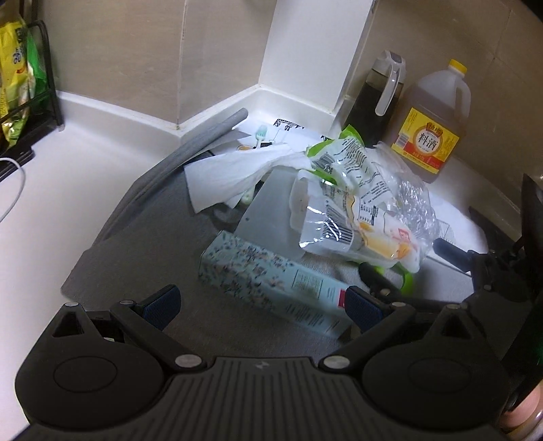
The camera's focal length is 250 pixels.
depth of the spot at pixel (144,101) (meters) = 0.27
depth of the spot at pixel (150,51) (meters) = 0.21
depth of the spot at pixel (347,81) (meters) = 0.39
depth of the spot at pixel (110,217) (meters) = 0.22
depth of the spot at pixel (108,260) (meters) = 0.19
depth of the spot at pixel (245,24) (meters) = 0.27
